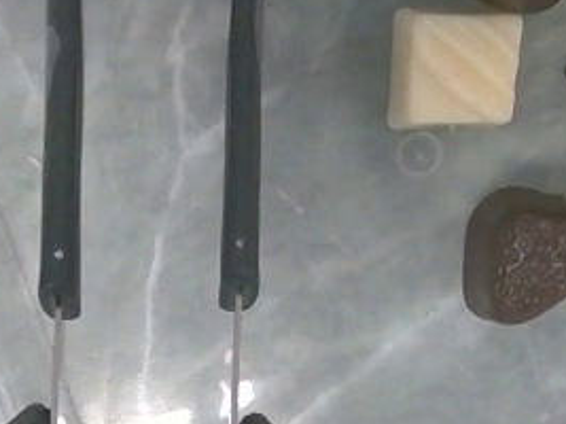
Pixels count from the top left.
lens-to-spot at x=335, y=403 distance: 24cm
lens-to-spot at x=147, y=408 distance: 24cm
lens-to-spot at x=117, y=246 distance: 23cm
